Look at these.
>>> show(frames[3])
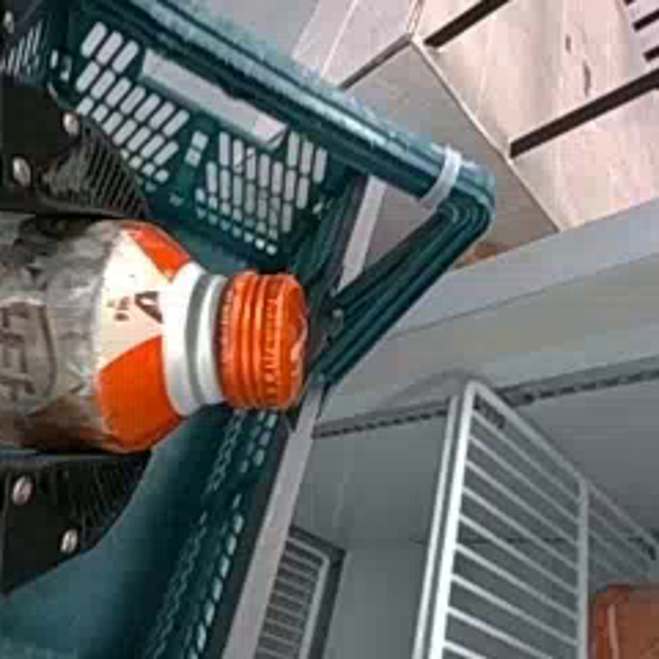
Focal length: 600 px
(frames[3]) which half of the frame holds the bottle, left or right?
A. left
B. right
B
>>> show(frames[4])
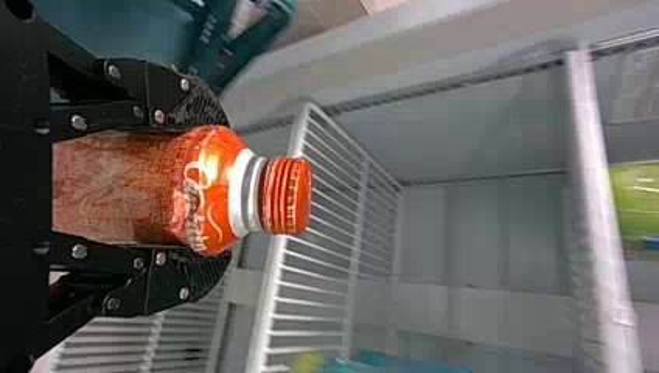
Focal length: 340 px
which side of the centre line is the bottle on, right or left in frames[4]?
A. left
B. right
A
